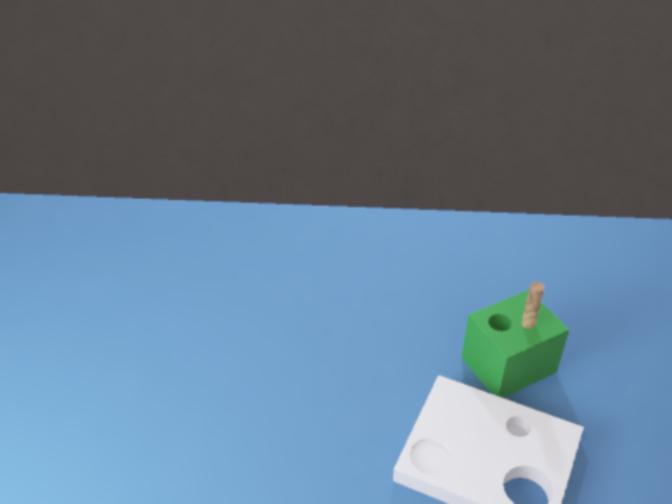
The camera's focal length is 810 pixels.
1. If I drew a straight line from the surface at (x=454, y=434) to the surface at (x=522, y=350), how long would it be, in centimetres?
8.9
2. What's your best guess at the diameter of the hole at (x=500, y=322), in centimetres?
2.0
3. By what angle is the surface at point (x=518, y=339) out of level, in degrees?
0
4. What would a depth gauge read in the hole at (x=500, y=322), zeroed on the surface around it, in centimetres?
1.7
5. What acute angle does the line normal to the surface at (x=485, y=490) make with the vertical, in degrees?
0
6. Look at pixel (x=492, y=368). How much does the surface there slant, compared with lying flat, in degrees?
90
